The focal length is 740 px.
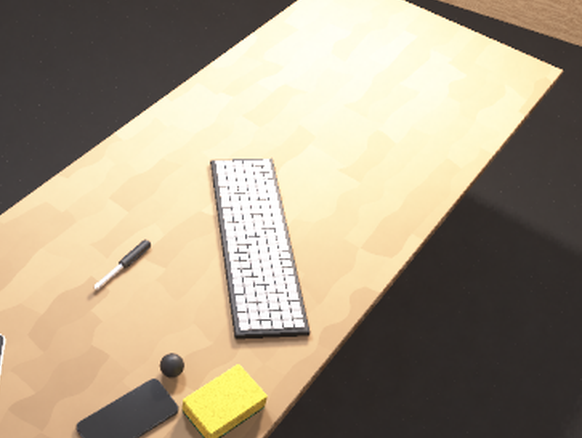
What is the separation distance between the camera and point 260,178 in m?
1.499

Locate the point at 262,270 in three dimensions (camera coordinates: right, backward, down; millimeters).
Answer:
(-52, -1343, 93)

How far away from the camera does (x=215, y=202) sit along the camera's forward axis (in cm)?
145.9

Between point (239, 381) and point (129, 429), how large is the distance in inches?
7.41

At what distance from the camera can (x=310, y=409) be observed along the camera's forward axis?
1.964 m

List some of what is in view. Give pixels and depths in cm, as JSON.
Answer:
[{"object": "sponge", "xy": [223, 403], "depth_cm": 112.4}, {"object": "keyboard", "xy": [257, 251], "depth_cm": 136.8}]

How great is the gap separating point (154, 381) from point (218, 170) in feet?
1.628

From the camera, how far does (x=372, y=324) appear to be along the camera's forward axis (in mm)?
2188

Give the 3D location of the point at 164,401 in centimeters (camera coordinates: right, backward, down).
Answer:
(-19.9, -113.9, 28.9)

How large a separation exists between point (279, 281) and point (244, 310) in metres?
0.093

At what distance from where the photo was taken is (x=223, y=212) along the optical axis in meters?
1.422

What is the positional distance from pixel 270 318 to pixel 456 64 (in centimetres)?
92.8

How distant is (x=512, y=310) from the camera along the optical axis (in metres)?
2.303

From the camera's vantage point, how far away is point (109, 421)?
1102mm

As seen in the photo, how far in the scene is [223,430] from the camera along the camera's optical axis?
1109mm
